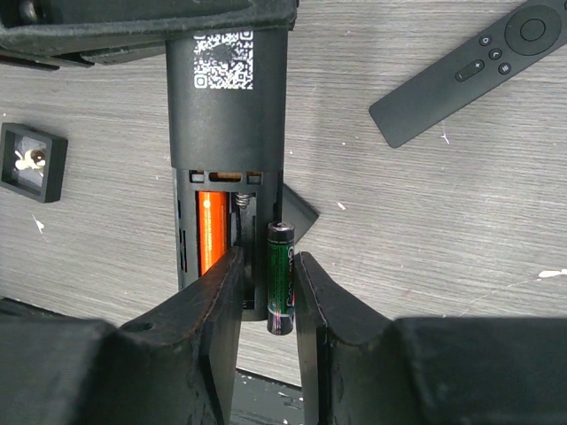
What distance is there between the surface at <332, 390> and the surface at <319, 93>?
28.5 cm.
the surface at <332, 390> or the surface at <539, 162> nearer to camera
The surface at <332, 390>.
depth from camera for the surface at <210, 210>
13.1 cm.
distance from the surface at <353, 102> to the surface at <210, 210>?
21.4 cm.
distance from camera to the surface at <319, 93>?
31.6 cm.
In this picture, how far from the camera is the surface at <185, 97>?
12.4 cm.
